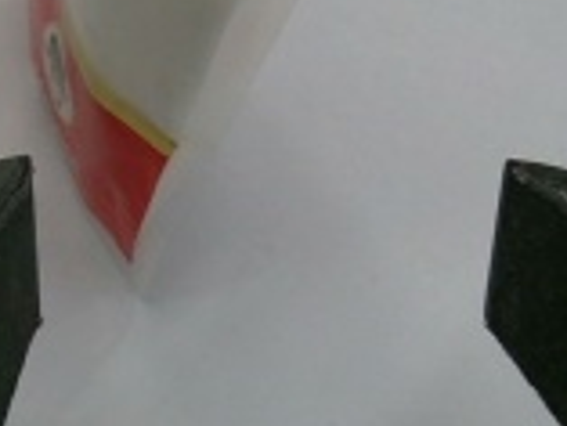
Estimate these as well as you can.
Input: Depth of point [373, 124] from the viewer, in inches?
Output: 9.4
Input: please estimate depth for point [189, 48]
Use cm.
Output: 11.7
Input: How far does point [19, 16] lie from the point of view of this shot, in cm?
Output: 21.2
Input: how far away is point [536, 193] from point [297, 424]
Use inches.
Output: 4.1
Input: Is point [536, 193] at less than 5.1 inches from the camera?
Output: Yes
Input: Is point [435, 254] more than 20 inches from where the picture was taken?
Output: No
